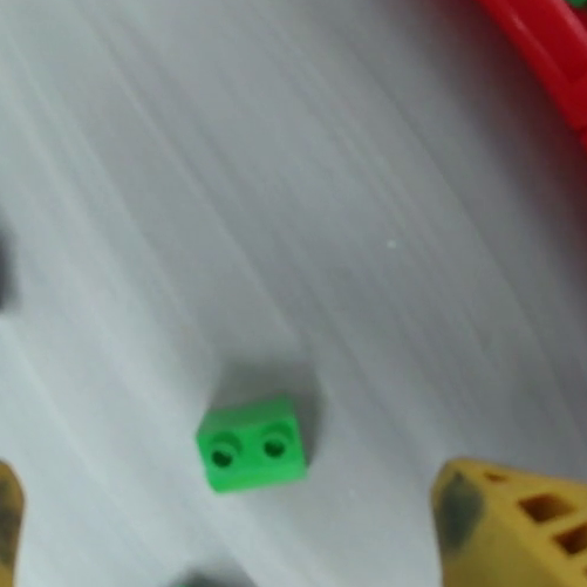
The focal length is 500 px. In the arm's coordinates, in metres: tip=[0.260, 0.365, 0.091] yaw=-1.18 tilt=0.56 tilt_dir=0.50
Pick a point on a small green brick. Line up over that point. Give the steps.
Small green brick: at (251, 444)
Going straight down, the gripper lands at: (253, 428)
Error right in the picture ≈ -0.001 m
Error up in the picture ≈ -0.005 m
Picture right, in the arm's axes = (cos(yaw), sin(yaw)) = (cos(-1.18), sin(-1.18)) = (0.381, -0.925)
Picture up, in the arm's axes = (-sin(yaw), cos(yaw)) = (0.925, 0.381)
Move = error right * picture right + error up * picture up = -0.001 * (0.381, -0.925) + (-0.005) * (0.925, 0.381) = (-0.005, -0.001) m
New position = tip + move = (0.260, 0.365) + (-0.005, -0.001) = (0.255, 0.364) m
Distance to move = sqrt((-0.005)^2 + (-0.001)^2) = 0.005 m
Already lined up (within 0.02 m)? 0.005 < 0.02, so yes
